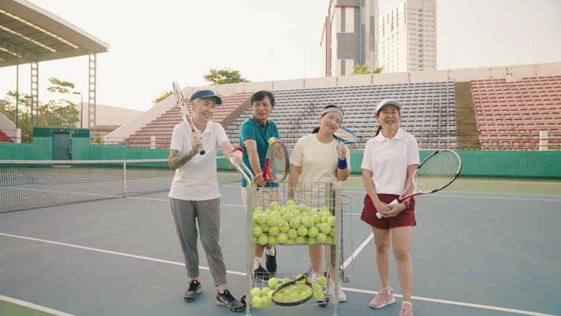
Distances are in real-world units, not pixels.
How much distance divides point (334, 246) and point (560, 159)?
1696 cm

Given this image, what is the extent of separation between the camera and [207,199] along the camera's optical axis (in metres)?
3.45

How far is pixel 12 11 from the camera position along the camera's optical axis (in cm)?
2141

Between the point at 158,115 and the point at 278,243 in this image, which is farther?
the point at 158,115

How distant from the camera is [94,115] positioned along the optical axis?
26750 millimetres

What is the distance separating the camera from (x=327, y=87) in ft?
101

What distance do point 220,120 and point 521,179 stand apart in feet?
65.6

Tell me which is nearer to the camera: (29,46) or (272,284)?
(272,284)

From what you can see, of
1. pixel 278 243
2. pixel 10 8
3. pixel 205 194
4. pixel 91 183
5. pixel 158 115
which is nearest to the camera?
pixel 278 243

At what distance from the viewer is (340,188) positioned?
10.0 feet

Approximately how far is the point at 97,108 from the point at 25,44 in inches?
1463

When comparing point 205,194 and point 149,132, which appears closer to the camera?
point 205,194

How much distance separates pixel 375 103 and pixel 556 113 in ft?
33.3

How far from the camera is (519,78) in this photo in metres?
25.2

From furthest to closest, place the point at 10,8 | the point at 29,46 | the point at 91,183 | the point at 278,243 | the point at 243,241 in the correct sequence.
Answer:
1. the point at 29,46
2. the point at 10,8
3. the point at 91,183
4. the point at 243,241
5. the point at 278,243

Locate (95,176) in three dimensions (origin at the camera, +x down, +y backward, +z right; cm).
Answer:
(82, -1652, -815)

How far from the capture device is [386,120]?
3256 millimetres

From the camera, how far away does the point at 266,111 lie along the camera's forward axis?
3910 millimetres

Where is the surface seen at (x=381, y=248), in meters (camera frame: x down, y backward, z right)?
(0.82, -3.40, 0.92)

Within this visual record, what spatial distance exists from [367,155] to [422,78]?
89.5ft

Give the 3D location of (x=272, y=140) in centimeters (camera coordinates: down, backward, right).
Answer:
(-15, -328, -7)

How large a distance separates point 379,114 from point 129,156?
915 inches

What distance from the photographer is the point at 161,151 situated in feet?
74.6
